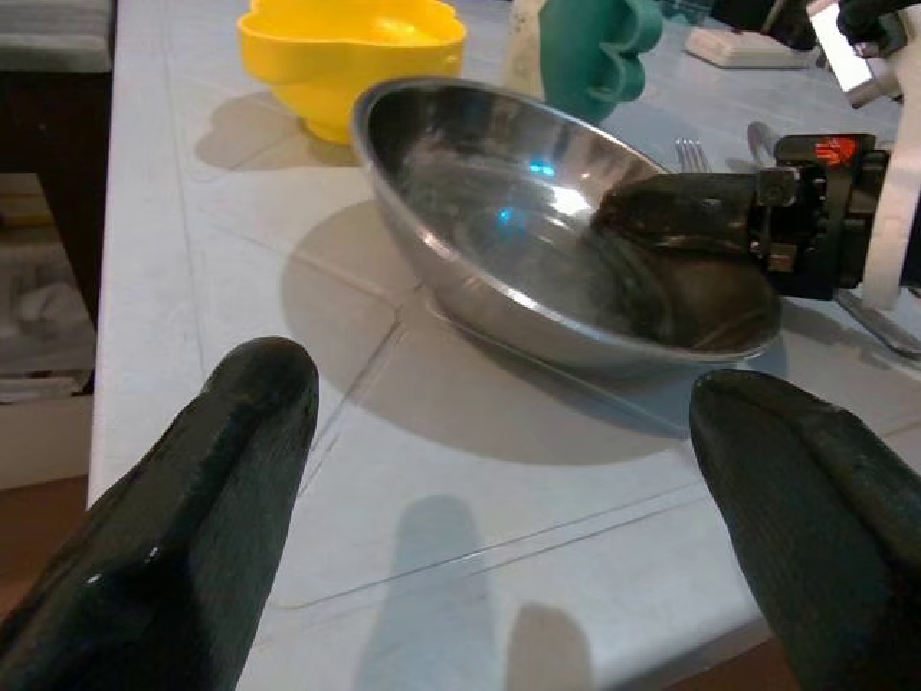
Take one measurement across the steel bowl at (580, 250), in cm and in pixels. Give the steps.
Physical span ≈ 14.1 cm
Opposite edges: (354, 143), (770, 340)
Span in the image = sqrt((770 - 354)^2 + (340 - 143)^2) = 460 px
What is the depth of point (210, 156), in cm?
26.6
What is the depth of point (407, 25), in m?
0.33
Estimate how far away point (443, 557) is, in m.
0.14
